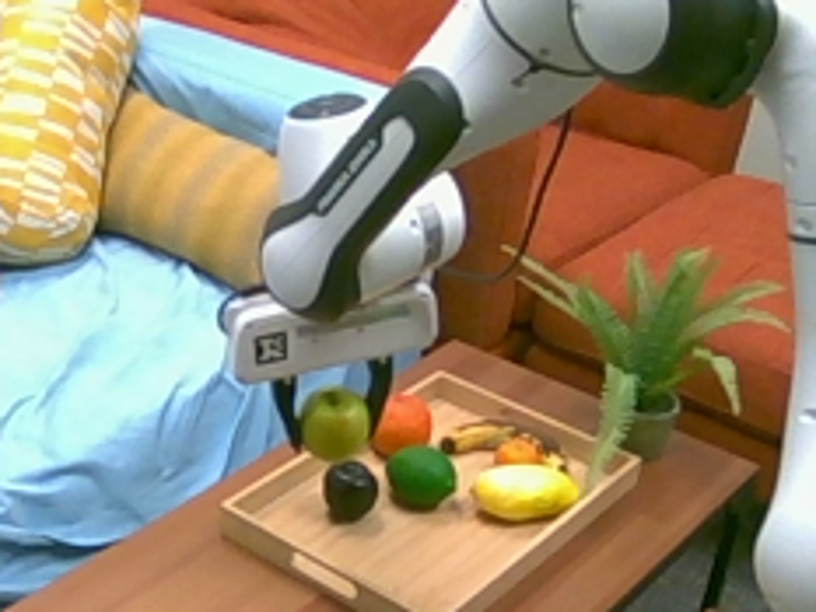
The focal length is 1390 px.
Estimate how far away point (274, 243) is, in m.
1.082
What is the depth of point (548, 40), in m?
0.880
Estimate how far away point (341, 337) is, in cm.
127.6
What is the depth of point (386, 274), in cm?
109.2
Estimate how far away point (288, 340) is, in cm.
126.4
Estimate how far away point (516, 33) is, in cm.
88.8
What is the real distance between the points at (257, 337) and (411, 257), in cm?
19.7
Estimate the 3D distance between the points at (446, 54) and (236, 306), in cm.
36.2
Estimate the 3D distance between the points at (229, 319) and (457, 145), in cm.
34.8
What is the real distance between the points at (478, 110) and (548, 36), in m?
0.071
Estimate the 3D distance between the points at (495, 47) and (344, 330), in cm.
39.5
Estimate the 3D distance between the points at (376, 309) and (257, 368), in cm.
12.1
